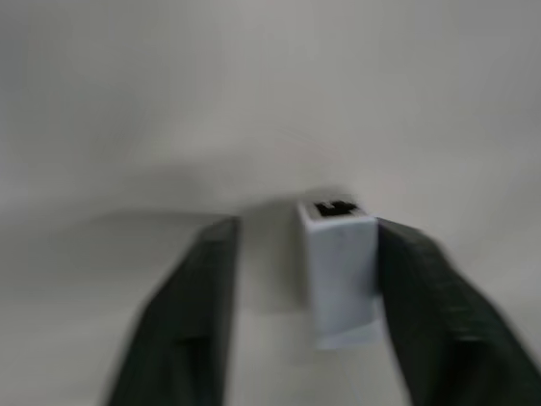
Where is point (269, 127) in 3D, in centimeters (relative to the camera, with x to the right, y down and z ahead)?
(0.0, -1.9, 9.7)

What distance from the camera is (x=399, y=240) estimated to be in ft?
0.28

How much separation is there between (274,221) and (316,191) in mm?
14

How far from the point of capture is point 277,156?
0.326 ft

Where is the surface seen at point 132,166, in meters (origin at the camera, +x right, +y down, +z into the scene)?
(-0.035, -0.009, 0.097)

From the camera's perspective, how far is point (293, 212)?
0.341 feet

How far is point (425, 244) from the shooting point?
0.08 m

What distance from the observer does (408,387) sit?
7.7 cm

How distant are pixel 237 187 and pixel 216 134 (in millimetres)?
15

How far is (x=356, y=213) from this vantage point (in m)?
0.10

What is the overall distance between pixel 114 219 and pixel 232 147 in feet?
0.12

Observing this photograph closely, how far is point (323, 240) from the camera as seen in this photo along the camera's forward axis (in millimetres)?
92

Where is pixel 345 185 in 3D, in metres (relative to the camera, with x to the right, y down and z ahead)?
(0.020, -0.005, 0.101)

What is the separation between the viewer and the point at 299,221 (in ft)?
0.34

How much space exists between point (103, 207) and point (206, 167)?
0.03m

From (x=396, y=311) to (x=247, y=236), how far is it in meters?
0.04

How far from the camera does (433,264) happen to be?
7.6cm
